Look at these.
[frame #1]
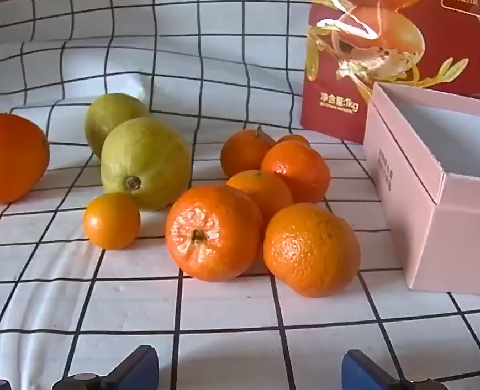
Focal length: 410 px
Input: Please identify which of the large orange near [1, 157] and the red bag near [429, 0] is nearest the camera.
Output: The large orange is closer to the camera.
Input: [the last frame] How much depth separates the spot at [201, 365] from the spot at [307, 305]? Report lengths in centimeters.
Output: Roughly 3.2 cm farther from the camera.
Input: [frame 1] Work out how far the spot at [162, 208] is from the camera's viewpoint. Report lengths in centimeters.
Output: Around 27.2 cm.
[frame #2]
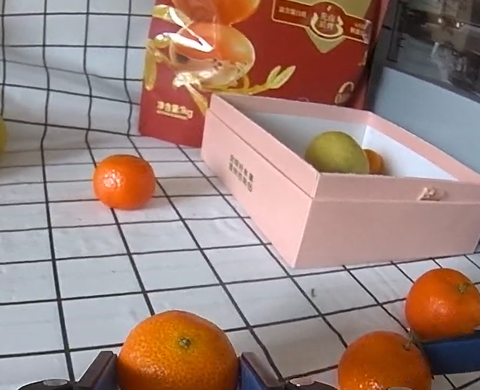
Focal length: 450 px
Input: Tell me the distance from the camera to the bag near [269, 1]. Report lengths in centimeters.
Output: Maybe 42.3 cm.
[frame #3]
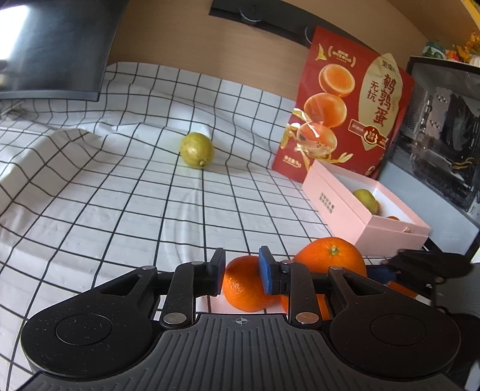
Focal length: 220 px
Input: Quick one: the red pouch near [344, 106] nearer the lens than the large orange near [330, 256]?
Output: No
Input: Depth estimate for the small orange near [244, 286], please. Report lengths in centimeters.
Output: About 14.0 cm.
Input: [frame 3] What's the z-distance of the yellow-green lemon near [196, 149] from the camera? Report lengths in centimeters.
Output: Maybe 35.2 cm.
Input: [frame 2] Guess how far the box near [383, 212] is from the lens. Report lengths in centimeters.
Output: It's roughly 29.8 cm from the lens.
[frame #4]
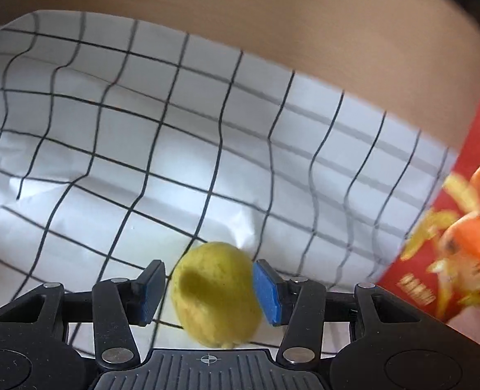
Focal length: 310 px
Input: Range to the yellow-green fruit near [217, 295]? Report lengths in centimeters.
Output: I'd say 16.5 cm.
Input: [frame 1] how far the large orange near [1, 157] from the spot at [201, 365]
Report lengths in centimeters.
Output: About 20.8 cm.
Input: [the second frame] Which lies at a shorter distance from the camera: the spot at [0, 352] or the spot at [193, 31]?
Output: I'd say the spot at [0, 352].
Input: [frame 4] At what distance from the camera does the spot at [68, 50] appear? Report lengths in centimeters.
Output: Its depth is about 21.7 cm.
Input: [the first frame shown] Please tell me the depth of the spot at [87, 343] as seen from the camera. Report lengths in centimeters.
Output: Somewhere near 16.8 cm.
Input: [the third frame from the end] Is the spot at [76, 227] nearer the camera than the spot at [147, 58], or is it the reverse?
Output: The spot at [76, 227].
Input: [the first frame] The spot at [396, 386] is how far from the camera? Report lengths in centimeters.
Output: Close to 9.6 cm.
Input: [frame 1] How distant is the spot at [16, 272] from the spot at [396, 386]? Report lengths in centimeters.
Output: 20.9 cm
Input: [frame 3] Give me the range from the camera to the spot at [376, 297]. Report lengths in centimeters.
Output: It's 6.2 cm away.
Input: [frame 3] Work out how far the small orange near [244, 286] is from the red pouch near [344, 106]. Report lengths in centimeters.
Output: 41.0 cm
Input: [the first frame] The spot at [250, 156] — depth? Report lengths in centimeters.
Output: 28.7 cm.
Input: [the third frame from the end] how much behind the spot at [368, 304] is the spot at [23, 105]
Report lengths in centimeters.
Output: Depth difference is 13.1 cm.
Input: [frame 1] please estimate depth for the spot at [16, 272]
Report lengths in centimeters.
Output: That's 21.2 cm.
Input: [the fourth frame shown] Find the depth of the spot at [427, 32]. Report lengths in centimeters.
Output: It's about 21.9 cm away.
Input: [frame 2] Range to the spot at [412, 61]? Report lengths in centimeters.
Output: About 55.0 cm.
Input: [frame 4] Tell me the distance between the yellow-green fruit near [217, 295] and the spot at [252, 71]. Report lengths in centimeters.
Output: Roughly 17.9 cm.
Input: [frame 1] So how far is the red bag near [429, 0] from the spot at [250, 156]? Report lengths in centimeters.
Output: They're about 22.1 cm apart.
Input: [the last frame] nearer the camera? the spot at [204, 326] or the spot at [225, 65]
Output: Looks like the spot at [204, 326].
